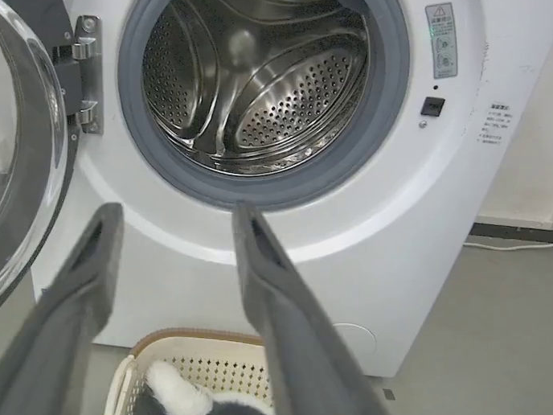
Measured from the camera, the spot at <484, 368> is 837 mm away.
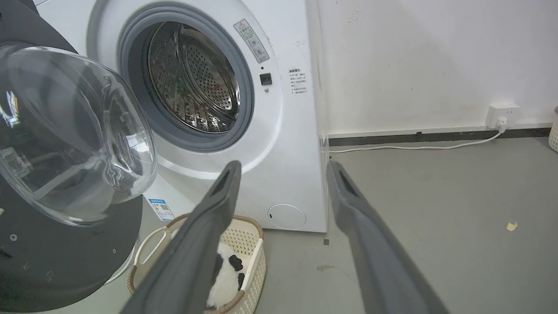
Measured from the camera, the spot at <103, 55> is 494 mm away.
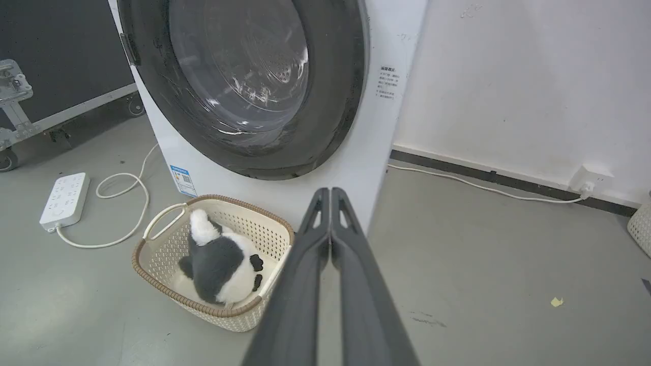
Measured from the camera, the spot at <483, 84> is 799 mm away.
